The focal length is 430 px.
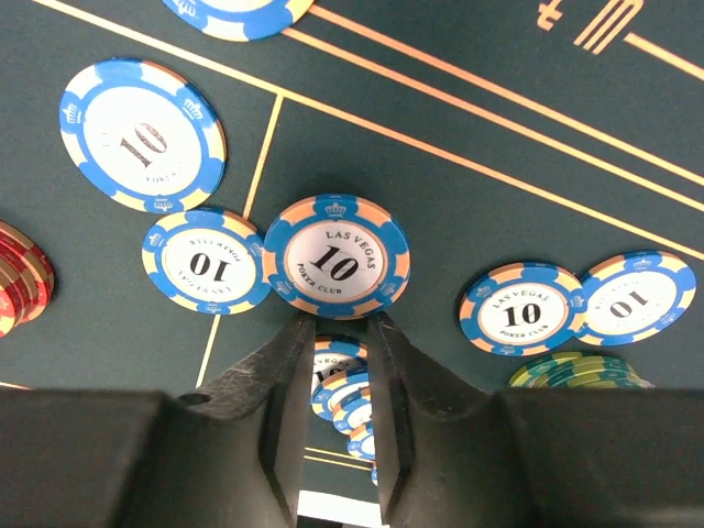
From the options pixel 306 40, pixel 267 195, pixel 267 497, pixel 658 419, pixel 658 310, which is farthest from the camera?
pixel 658 310

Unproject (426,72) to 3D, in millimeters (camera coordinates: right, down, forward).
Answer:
(18, -44, 100)

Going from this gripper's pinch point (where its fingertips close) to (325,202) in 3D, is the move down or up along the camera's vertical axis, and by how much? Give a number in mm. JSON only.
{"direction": "up", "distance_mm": 35}

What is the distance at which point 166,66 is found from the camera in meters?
0.099

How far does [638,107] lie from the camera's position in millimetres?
104

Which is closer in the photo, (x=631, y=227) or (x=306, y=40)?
(x=306, y=40)

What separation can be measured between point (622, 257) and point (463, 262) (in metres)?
0.048

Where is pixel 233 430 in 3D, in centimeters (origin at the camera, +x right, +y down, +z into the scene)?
(-1.2, 1.8, 4.5)

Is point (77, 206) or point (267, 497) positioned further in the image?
point (77, 206)

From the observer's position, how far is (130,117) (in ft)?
0.341

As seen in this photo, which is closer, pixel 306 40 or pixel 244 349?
pixel 306 40

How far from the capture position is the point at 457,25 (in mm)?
94

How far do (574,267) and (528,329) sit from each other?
25mm

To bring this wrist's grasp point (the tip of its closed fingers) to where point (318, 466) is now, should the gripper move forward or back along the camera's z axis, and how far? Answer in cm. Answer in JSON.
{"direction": "forward", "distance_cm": 6.1}

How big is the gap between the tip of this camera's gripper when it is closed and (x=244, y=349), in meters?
0.039

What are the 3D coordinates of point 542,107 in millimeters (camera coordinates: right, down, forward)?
(47, -38, 105)

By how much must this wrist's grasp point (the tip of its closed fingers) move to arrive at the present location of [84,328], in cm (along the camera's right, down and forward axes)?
(-9.2, 0.5, 0.3)

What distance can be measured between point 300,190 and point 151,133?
4.0cm

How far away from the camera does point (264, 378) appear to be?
0.084 metres

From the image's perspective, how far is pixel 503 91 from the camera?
0.102m

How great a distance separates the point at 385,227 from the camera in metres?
0.121

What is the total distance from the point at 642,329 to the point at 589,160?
7.1 centimetres

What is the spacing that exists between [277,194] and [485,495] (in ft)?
0.328

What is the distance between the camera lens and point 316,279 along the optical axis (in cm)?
13.1

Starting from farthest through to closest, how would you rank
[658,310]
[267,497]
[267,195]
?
[658,310] → [267,195] → [267,497]

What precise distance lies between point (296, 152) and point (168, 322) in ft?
0.262

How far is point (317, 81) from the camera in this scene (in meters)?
0.101
